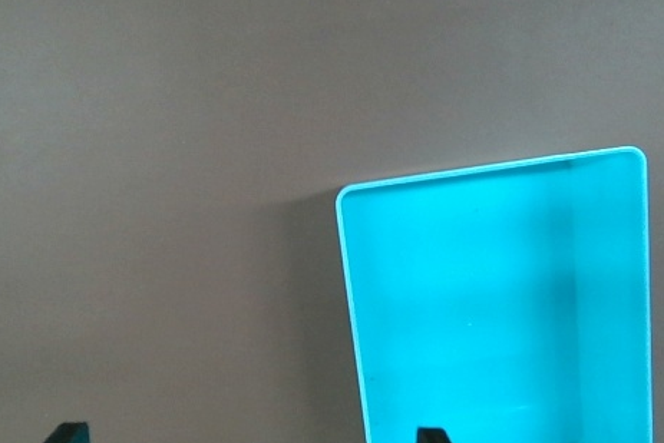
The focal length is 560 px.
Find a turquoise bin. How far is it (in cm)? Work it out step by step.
Position in the image: (496, 278)
Opposite edges: (357, 365), (649, 328)
Apparent span = sqrt((649 - 357)^2 + (365 - 328)^2) = 294 px
True span: about 25.7 cm
Distance = focal length * true span / apparent span = 560 * 25.7 / 294 = 49.0 cm
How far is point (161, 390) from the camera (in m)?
0.564
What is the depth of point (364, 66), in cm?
50.7
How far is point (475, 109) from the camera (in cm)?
51.3
